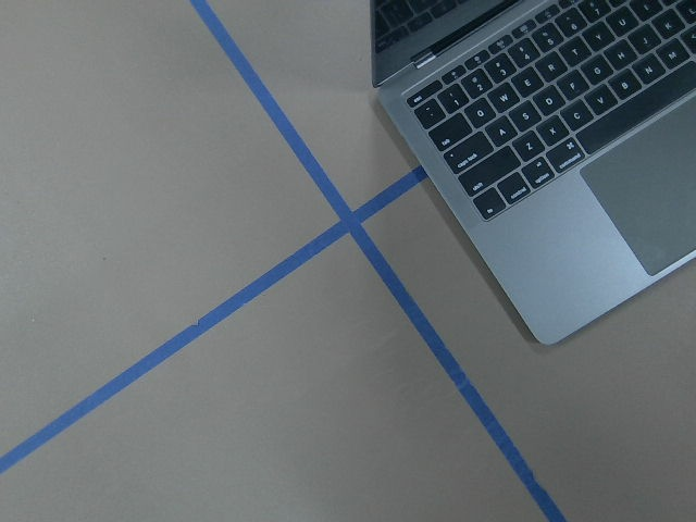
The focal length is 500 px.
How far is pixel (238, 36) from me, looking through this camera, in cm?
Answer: 37.2 cm
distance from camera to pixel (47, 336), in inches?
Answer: 14.7 in
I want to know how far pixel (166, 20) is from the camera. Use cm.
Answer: 37.7 cm
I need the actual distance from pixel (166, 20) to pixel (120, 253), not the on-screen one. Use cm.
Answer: 17.8 cm
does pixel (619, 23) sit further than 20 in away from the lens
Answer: no
